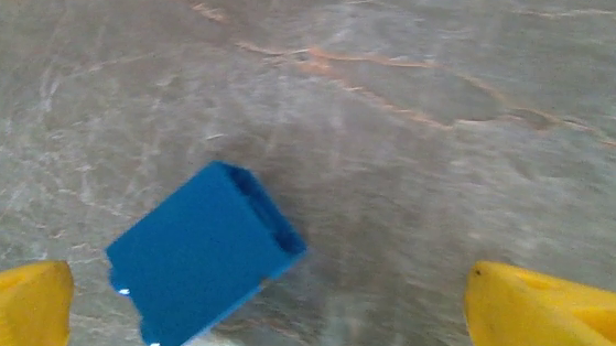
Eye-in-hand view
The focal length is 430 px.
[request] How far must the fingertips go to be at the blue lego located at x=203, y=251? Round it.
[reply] 2 cm.
